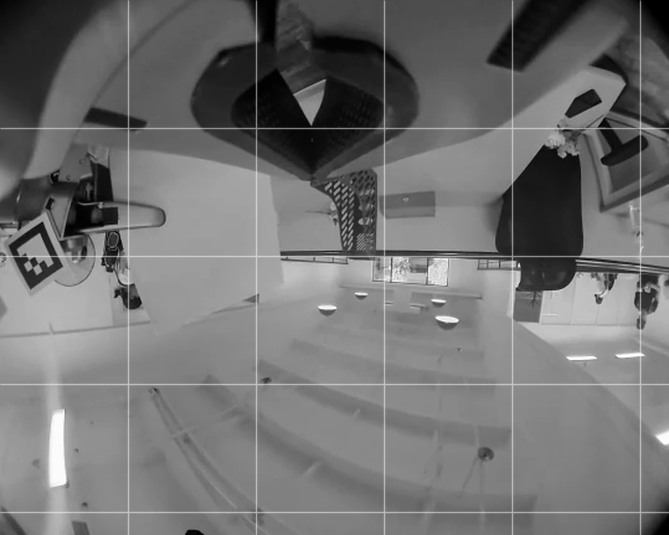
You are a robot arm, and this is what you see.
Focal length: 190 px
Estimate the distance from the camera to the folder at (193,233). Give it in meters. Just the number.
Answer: 0.20
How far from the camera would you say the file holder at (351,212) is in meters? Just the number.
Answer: 0.64
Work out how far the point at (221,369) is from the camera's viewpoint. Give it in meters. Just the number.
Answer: 3.27
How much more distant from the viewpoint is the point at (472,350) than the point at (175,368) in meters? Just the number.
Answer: 1.76
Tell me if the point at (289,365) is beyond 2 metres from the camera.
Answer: Yes
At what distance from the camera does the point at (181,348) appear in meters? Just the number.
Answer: 2.66
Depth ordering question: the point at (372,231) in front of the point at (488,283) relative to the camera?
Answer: Yes
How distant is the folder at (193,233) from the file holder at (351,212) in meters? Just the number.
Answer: 0.52
